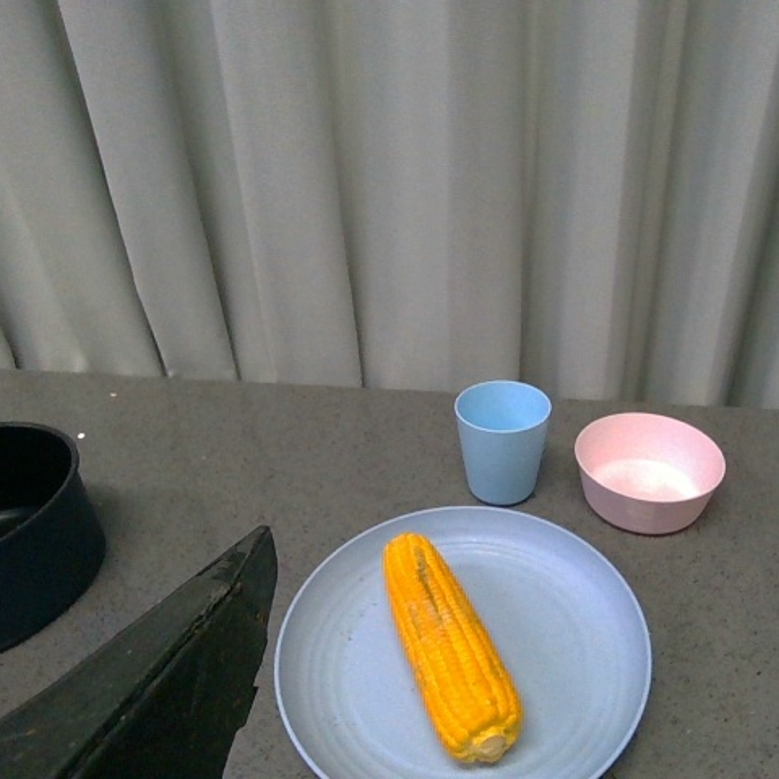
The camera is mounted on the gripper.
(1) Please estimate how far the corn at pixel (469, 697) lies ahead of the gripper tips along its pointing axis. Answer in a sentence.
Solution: Along where the gripper points, the separation between its tips and the corn at pixel (469, 697) is 13.4 centimeters.
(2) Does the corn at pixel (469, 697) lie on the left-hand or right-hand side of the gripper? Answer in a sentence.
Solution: To center on the corn at pixel (469, 697), the arm must translate left.
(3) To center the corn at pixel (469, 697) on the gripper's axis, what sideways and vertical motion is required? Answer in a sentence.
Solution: The alignment correction needed for the corn at pixel (469, 697) in the tool frame is 1.2 centimeters to the left and 23.0 centimeters down.
